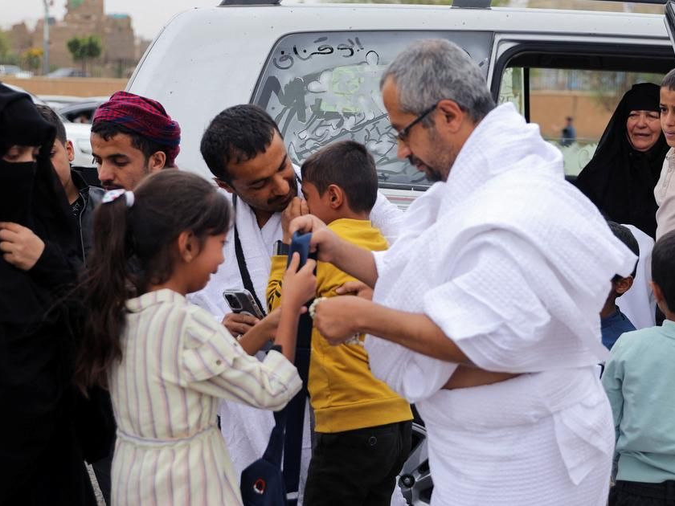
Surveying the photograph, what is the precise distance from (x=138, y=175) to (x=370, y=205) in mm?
780

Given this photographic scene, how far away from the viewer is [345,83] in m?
3.87

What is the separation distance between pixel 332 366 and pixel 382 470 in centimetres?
35

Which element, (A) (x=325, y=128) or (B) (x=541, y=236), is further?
(A) (x=325, y=128)

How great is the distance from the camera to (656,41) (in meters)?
3.93

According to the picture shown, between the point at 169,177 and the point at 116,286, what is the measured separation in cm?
29

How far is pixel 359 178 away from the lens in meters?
2.90

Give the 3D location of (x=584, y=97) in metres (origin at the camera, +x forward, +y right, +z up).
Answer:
(33.88, 8.43, 5.31)

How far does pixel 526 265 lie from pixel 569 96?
3275 cm

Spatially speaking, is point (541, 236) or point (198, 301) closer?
point (541, 236)

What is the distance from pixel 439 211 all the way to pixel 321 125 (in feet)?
5.22

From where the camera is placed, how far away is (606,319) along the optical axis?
3751mm

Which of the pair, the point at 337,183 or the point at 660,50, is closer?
the point at 337,183

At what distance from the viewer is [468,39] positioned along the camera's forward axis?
3902 millimetres

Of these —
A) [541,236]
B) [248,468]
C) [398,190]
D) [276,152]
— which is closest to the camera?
[541,236]

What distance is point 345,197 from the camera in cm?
288

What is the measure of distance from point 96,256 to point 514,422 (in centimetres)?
105

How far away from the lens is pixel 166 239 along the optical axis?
237 cm

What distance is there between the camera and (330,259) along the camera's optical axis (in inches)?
100

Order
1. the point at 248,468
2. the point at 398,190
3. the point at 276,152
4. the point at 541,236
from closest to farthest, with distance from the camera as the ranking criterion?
the point at 541,236, the point at 248,468, the point at 276,152, the point at 398,190

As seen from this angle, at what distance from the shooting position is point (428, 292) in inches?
83.5

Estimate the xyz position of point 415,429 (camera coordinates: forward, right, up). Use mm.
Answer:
(3782, 294, -668)

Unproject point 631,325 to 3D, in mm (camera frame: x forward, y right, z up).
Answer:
(3778, 1120, -278)
